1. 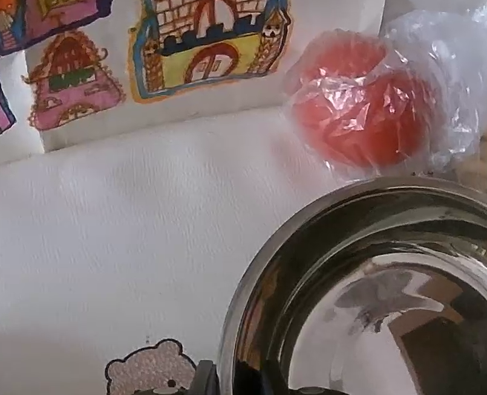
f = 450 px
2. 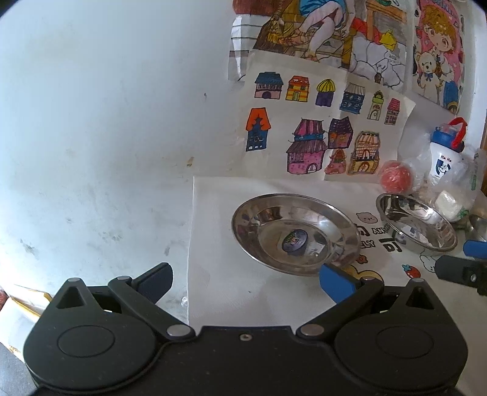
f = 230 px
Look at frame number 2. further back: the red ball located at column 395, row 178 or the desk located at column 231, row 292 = The red ball.
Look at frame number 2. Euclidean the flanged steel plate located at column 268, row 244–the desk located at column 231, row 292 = 88 mm.
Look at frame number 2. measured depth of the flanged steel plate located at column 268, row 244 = 276 mm.
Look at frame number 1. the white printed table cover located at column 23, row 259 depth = 196 mm.
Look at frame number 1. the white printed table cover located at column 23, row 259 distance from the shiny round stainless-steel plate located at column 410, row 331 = 181 mm.
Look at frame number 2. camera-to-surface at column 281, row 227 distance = 305 mm.
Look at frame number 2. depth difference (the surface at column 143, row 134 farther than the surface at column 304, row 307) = 167 mm.
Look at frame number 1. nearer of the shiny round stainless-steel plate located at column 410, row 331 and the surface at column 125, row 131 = The shiny round stainless-steel plate located at column 410, row 331.
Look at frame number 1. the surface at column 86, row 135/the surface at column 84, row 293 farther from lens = The surface at column 86, row 135.
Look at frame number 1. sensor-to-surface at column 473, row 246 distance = 177 mm.
